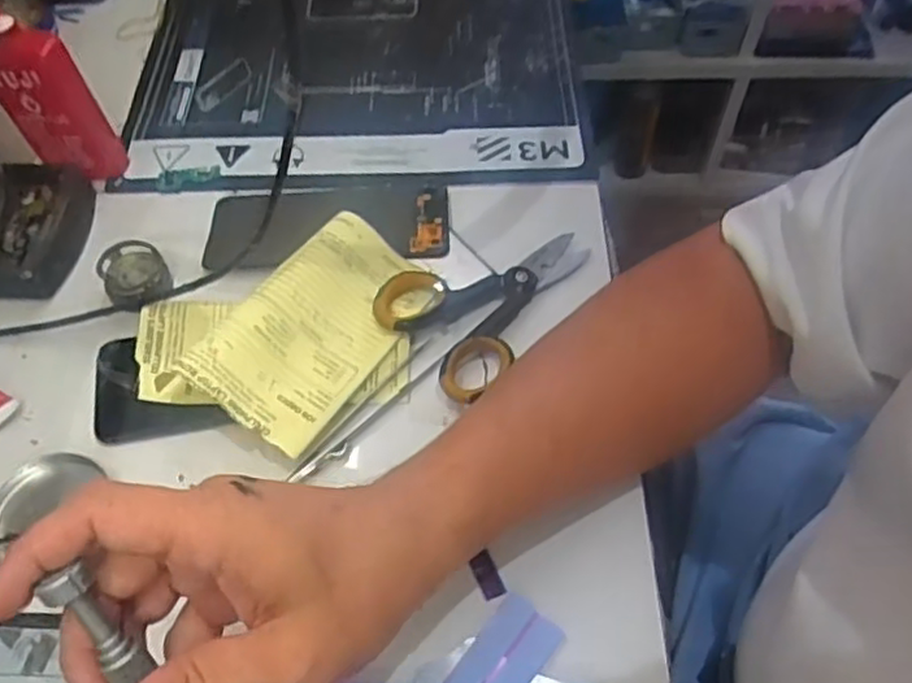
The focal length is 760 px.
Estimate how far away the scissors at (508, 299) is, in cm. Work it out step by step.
Opposite edges: (573, 233), (447, 394)
True size parallel to the image plane: about 12.2 cm
Size in pixels = sqrt((573 - 447)^2 + (394 - 233)^2) = 204 px
Depth = focal length * true size / size in pixels = 760 * 12.2 / 204 = 45.5 cm
